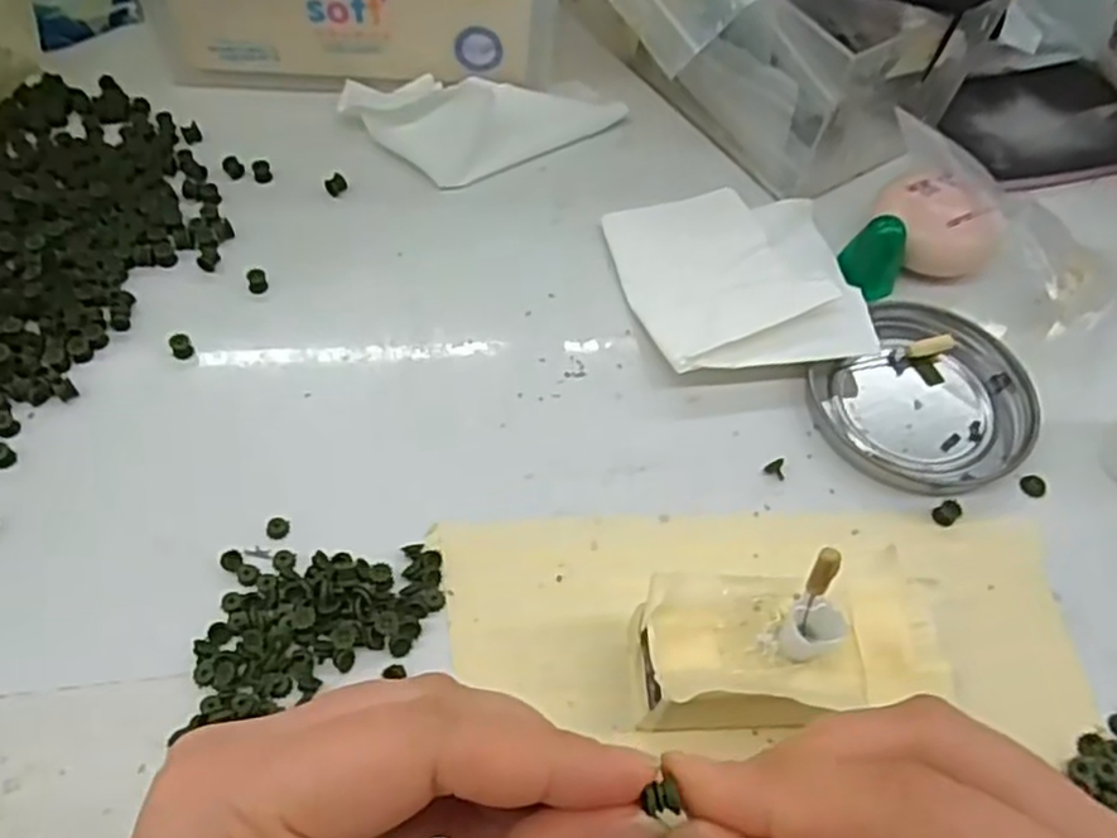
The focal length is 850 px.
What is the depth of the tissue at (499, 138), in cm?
36.6
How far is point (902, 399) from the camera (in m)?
0.30
